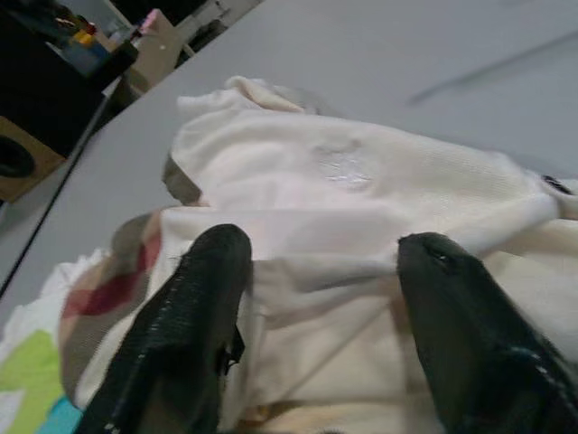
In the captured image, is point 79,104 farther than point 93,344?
Yes

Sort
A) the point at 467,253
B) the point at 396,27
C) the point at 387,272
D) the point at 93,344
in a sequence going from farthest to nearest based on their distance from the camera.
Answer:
the point at 396,27
the point at 93,344
the point at 387,272
the point at 467,253

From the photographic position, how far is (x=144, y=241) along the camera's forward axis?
20.1 cm

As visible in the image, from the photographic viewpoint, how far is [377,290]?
108 millimetres

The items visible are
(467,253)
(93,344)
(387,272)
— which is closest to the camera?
(467,253)

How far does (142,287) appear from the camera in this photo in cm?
18.5

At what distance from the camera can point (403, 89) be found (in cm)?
27.4

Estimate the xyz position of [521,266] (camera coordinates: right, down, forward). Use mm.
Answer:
(67, 14, 105)

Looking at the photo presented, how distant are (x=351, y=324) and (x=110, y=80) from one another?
3.587ft

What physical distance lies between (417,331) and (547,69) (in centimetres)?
20.3

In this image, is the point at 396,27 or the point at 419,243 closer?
the point at 419,243

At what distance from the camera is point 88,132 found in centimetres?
83.2

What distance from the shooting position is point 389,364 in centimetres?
10.3

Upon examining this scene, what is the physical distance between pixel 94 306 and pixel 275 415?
12.8 centimetres

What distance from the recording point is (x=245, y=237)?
0.094 meters

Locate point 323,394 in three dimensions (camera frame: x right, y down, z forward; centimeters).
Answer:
(1.0, 5.2, 10.8)

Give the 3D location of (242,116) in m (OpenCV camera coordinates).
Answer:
(-0.030, -0.065, 0.233)

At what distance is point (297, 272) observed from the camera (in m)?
0.105

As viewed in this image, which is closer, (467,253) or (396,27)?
(467,253)

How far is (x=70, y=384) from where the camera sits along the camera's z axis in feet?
0.560

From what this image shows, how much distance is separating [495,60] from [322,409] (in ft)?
0.782

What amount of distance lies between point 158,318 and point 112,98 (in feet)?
3.390

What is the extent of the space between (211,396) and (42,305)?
0.336m
